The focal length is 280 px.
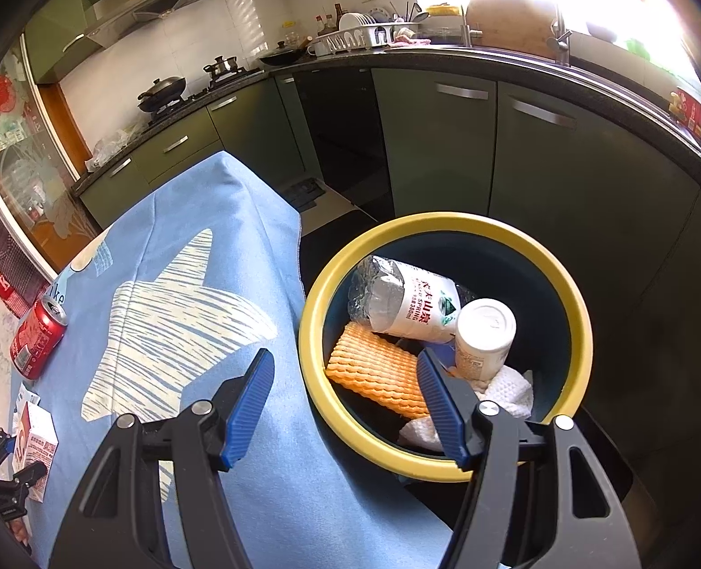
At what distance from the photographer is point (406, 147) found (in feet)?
2.36

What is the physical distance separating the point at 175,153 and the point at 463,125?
1389 millimetres

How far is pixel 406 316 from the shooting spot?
21.4 centimetres

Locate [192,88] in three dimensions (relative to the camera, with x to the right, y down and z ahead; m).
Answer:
(-1.032, -1.302, 1.248)

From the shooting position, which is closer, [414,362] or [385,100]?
[414,362]

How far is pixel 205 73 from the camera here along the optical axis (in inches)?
48.44

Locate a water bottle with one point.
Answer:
(410,302)

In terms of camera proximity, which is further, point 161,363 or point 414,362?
point 414,362

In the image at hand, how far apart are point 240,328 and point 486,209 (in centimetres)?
62.0

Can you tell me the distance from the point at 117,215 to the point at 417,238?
1.66 metres

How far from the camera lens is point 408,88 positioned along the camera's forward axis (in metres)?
0.55

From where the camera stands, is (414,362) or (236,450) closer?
(236,450)

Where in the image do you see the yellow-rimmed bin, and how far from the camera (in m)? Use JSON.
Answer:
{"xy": [572, 284], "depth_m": 0.178}

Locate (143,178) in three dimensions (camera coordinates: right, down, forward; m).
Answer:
(-1.119, -0.579, 1.100)

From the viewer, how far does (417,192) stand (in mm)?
809

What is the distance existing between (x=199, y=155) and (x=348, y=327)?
4.870 feet

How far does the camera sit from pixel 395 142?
0.74m

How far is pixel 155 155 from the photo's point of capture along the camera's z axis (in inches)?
42.07

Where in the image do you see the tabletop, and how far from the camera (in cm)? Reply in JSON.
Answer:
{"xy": [178, 261], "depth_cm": 22.5}

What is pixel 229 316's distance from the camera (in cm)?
17.0
